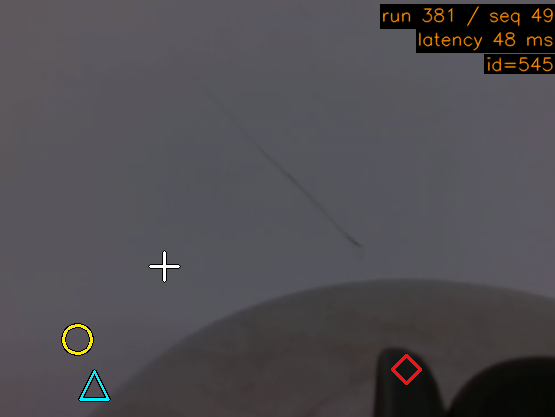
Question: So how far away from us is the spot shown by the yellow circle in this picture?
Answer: From the lens, the spot shown by the yellow circle is about 41.4 cm away.

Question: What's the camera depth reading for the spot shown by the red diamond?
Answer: From the viewpoint of this photo, the spot shown by the red diamond is 10.6 cm away.

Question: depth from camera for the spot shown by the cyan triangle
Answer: The spot shown by the cyan triangle sits 43.1 cm from the camera.

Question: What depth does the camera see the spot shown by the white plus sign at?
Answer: The spot shown by the white plus sign lies at roughly 38.1 cm from the camera.

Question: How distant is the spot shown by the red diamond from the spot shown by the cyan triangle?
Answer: Straight-line distance, the spot shown by the cyan triangle to the spot shown by the red diamond: 36.4 cm.

